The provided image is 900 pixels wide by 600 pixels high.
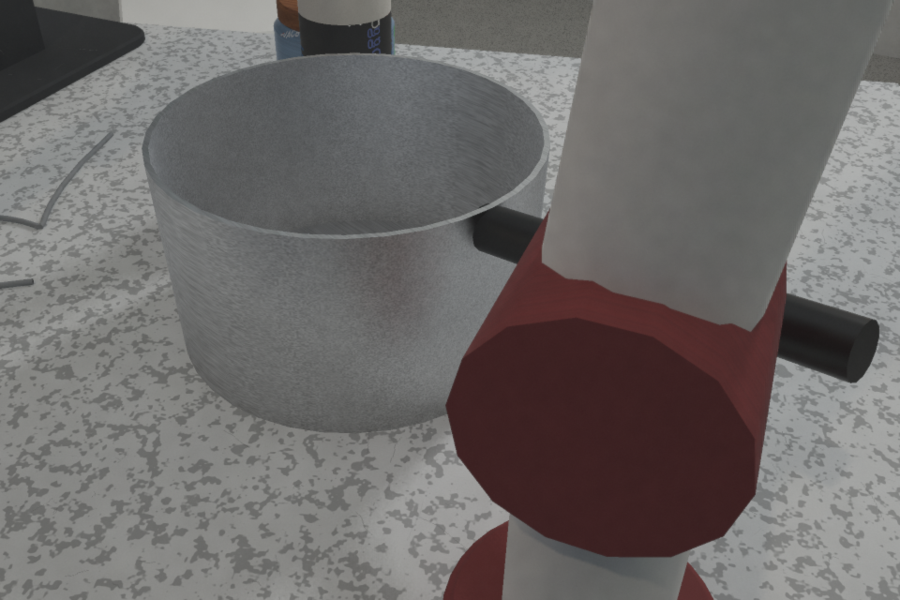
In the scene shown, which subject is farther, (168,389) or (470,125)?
(470,125)

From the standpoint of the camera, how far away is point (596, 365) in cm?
21.3

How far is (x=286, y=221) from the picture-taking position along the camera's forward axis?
1.923 feet

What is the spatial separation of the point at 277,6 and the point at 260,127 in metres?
0.16

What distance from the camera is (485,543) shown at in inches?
14.08

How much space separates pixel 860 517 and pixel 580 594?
19.8cm

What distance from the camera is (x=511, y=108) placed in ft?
1.66

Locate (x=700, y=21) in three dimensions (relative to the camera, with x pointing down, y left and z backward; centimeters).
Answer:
(-5.2, -4.7, -17.4)

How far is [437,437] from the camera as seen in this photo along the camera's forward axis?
1.482 ft

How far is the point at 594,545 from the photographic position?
0.25 metres

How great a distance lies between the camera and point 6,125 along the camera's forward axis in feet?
2.33

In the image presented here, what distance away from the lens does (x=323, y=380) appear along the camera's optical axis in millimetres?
431

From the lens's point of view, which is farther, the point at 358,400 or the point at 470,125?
the point at 470,125

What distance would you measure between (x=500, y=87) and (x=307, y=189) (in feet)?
0.48

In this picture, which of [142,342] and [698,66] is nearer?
[698,66]

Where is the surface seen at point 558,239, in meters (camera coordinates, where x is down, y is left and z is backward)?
(-0.015, -0.027, -0.227)

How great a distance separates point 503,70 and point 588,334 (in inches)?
25.24

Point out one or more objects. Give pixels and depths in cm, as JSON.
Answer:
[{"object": "pot", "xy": [367, 293], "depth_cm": 40.1}]
